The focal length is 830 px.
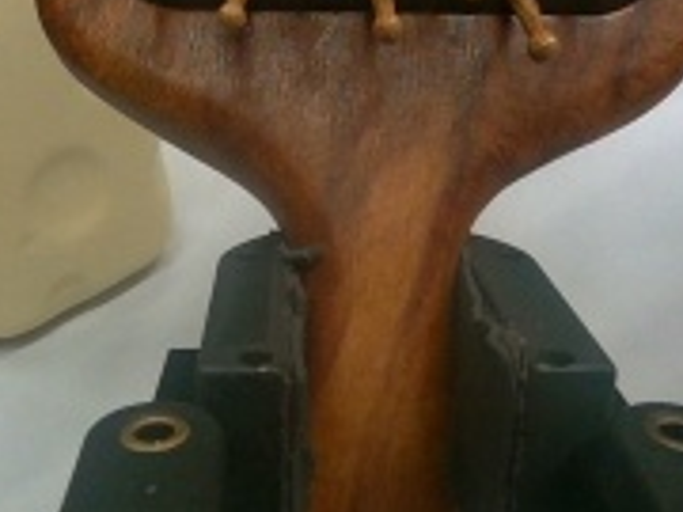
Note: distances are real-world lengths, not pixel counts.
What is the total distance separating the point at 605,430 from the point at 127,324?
8.09 inches

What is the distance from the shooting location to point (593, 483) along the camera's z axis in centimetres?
7.1

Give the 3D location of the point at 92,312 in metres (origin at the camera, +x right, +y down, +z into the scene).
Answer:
(-0.080, 0.018, 0.260)

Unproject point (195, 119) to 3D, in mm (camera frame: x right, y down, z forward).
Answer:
(-15, -14, 84)

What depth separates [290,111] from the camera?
0.08 meters

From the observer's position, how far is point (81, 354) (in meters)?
0.25

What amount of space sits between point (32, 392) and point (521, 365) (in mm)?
197

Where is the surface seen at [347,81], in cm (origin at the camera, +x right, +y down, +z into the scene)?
(0.0, -1.8, 8.4)

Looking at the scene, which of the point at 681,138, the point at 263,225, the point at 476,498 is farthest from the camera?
the point at 681,138

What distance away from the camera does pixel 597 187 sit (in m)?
0.31

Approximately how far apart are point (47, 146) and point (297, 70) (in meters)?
0.15

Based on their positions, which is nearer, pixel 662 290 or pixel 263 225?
pixel 662 290

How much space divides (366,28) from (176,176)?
0.809ft

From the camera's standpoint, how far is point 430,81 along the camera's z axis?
0.09 m

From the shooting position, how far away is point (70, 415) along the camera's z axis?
0.748 ft

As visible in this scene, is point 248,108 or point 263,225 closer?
point 248,108

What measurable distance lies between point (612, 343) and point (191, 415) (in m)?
0.20

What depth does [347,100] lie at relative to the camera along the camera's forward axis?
84 mm

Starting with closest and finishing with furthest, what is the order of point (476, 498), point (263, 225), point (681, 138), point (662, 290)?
point (476, 498)
point (662, 290)
point (263, 225)
point (681, 138)

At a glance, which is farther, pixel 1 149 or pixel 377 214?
pixel 1 149

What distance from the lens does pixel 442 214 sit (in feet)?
0.28

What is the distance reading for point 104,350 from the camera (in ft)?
0.81
